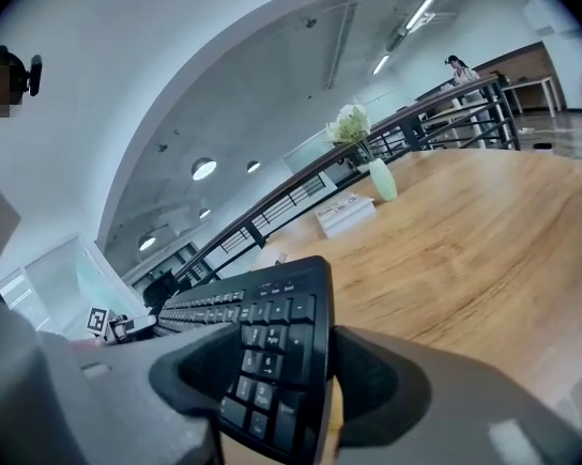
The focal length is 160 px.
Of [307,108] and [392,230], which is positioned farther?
[307,108]

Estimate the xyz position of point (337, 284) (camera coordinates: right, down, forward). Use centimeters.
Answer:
(9.0, 10.0, 29.4)

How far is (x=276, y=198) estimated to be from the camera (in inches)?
42.59

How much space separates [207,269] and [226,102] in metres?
6.059

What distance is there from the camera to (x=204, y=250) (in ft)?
4.295

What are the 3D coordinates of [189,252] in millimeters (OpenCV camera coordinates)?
(-4374, 829, 6239)

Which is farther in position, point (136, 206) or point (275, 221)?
point (275, 221)

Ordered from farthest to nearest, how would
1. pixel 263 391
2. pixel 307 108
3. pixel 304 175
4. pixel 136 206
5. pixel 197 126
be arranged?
pixel 307 108, pixel 136 206, pixel 197 126, pixel 304 175, pixel 263 391

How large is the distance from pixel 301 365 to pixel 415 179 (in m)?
0.631

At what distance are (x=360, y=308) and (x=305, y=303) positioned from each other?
174 millimetres

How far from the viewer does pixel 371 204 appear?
450 millimetres

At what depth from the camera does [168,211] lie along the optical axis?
15.460 feet

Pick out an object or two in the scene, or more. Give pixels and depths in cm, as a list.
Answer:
- number keys [274,369]: 7.0 cm

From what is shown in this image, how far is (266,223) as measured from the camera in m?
6.493

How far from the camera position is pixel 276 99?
161.28 inches

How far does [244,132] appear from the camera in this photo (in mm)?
4623

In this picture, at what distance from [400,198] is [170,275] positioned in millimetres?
1430

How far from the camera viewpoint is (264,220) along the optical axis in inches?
256.90
